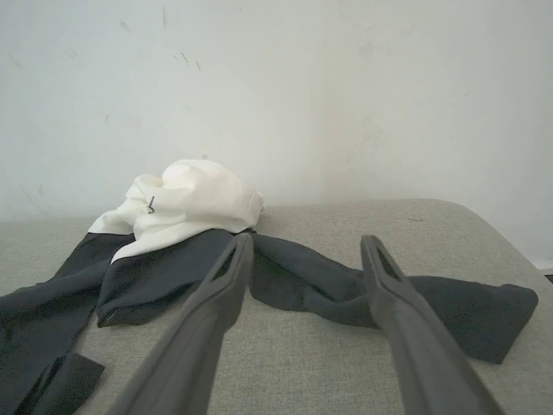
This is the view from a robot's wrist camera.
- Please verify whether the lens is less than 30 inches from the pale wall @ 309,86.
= Yes
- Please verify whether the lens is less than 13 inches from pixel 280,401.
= Yes
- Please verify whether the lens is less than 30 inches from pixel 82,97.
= Yes
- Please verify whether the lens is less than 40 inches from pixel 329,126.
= Yes
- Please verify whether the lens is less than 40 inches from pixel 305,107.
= Yes
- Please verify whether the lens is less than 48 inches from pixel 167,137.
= Yes
